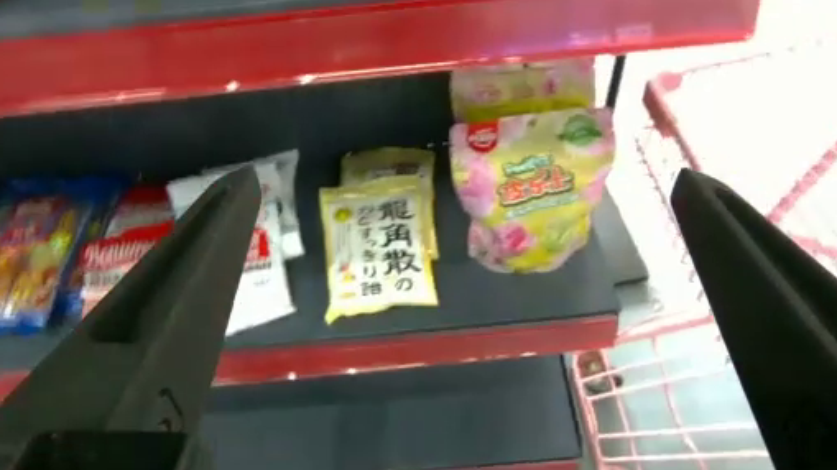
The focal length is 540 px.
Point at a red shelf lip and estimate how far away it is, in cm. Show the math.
Location: (211, 56)
Opposite edges: (328, 9), (335, 79)
Apparent size = sqrt((335 - 328)^2 + (79 - 9)^2) = 70 px
Physical size ≈ 3.8 cm
Distance = focal length * physical size / apparent size = 540 * 3.8 / 70 = 29.3 cm
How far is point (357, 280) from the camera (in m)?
0.64
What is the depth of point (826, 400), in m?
0.07
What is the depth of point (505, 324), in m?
0.61
